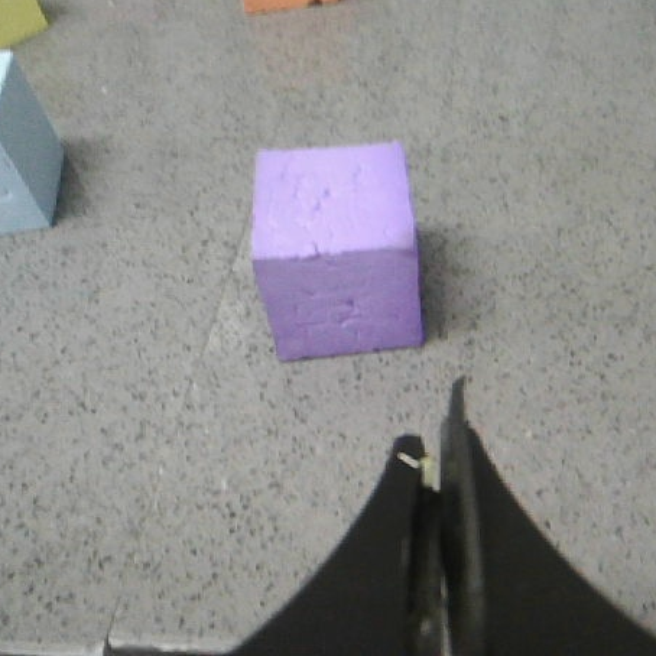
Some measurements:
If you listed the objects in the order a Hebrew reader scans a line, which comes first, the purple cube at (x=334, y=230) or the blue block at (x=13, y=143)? the purple cube
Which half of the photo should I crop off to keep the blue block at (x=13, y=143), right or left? right
